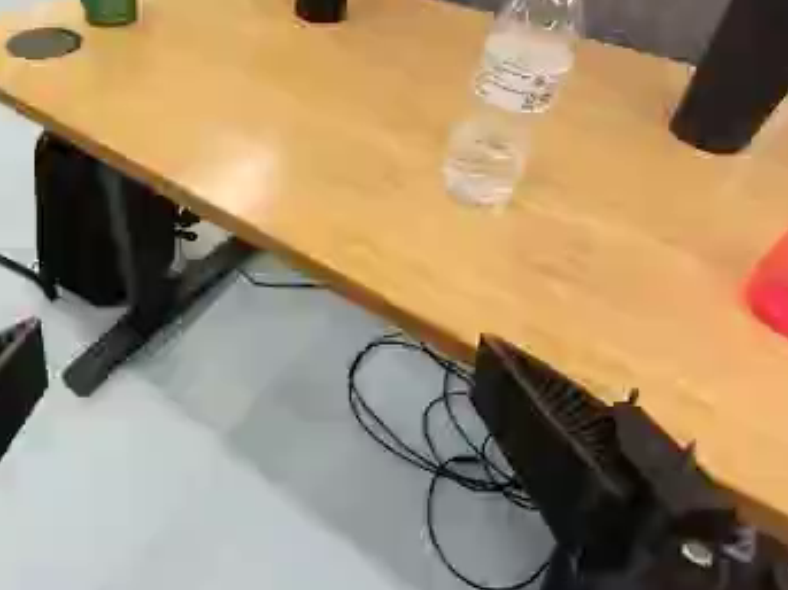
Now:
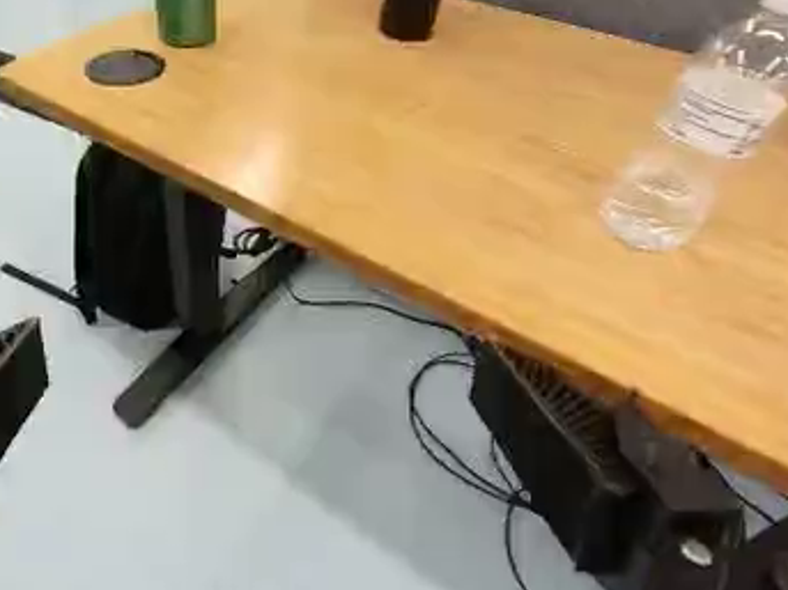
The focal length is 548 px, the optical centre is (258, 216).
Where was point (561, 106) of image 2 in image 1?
[447, 82]
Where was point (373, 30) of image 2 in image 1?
[289, 13]
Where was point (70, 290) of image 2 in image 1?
[32, 267]
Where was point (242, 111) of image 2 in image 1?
[142, 83]
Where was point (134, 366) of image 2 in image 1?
[87, 339]
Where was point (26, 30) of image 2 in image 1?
hidden
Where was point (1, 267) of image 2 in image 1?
out of view
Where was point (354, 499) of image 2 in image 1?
[286, 467]
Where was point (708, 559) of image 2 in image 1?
on the gripper
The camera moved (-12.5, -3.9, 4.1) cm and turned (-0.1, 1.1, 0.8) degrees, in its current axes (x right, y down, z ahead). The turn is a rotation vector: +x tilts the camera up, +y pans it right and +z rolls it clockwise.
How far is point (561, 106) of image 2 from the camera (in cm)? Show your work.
Match in image 1: (447, 82)
Lens distortion: small
Without the rotation = (447, 82) rotated by (0.1, -1.1, -0.8) degrees = (434, 79)
Parallax in x = 434 − 561 = -127 px
Pixels from centre = 434 − 258 = 176 px
Depth = (focal length × move right − pixels from centre × move ahead) ÷ parallax = (548 × (-12.5) − 176 × 4.1) ÷ (-127) = (-6850 − 721.6) ÷ (-127) = -7571.6 ÷ (-127) = 59.6 cm
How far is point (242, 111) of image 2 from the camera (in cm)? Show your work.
Match in image 1: (142, 83)
Lens distortion: small
Without the rotation = (142, 83) rotated by (0.1, -1.1, -0.8) degrees = (129, 83)
Parallax in x = 129 − 242 = -113 px
Pixels from centre = 129 − 258 = -129 px
Depth = (focal length × move right − pixels from centre × move ahead) ÷ parallax = (548 × (-12.5) − (-129) × 4.1) ÷ (-113) = (-6850 − (-528.9)) ÷ (-113) = -6321.1 ÷ (-113) = 55.9 cm
